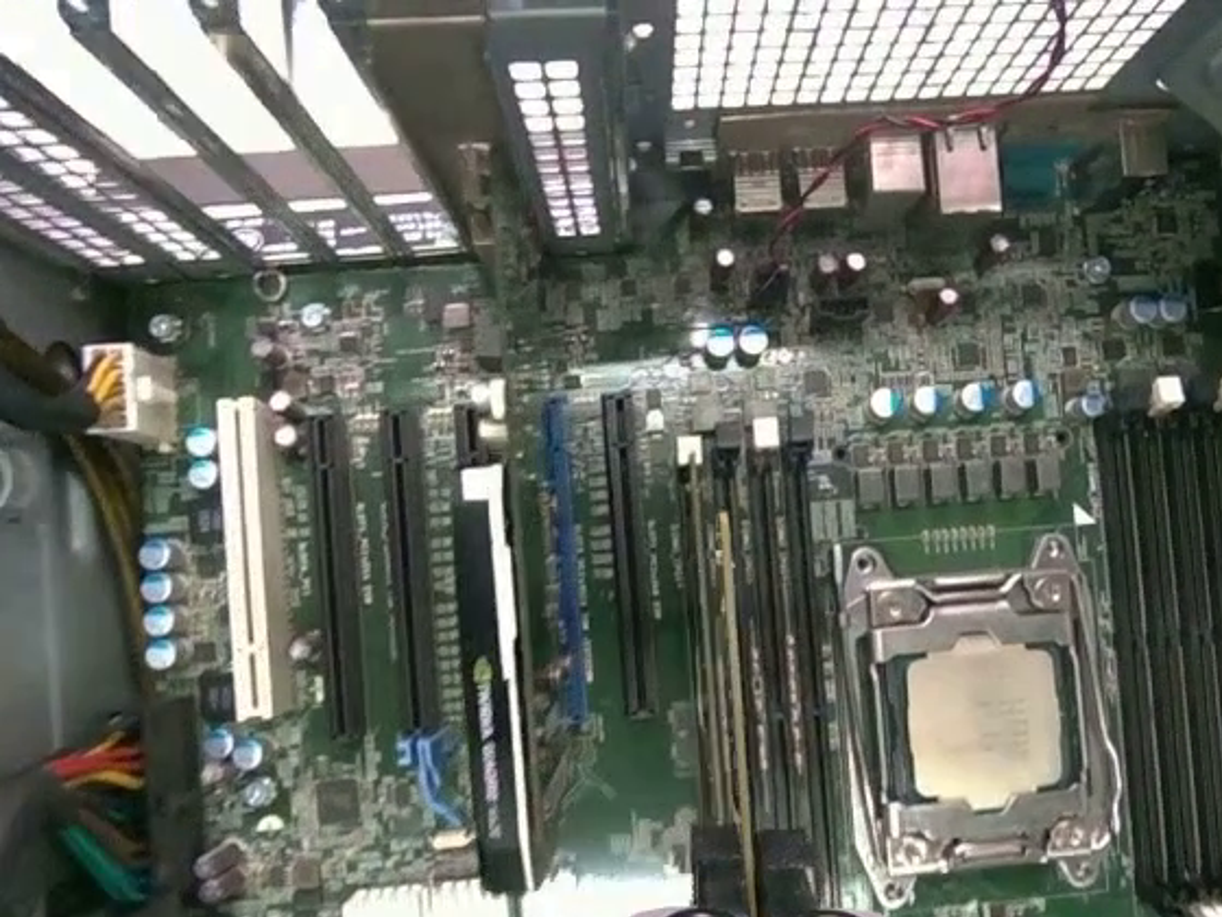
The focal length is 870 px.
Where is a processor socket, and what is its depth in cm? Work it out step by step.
Position in the image: (983, 732)
Edge pixels: (960, 576), (994, 864)
Span in pixels = √((994 − 960)² + (864 − 576)²) = 290 px
Real span ≈ 8.3 cm
Depth = focal length × real span ÷ span in pixels = 870 × 8.3 ÷ 290 = 24.9 cm
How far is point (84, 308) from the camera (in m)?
0.23
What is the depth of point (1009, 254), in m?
0.26
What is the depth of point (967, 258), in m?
0.26
